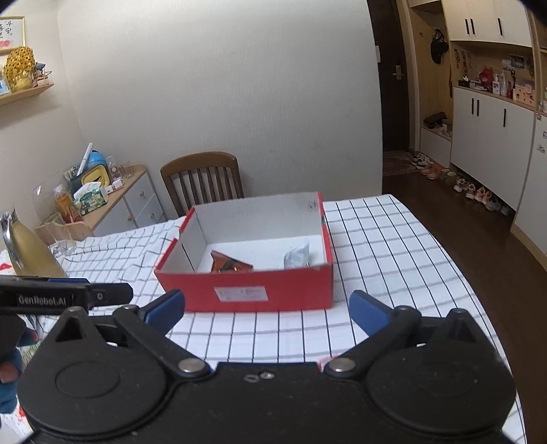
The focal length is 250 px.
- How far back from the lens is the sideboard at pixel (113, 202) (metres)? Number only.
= 0.918
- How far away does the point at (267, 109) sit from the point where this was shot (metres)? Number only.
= 1.099
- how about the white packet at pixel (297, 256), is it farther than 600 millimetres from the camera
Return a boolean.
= false
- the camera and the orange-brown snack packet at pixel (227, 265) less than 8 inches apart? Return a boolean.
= false
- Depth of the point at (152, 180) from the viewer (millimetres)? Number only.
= 1273
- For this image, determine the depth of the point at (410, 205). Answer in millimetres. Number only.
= 1867
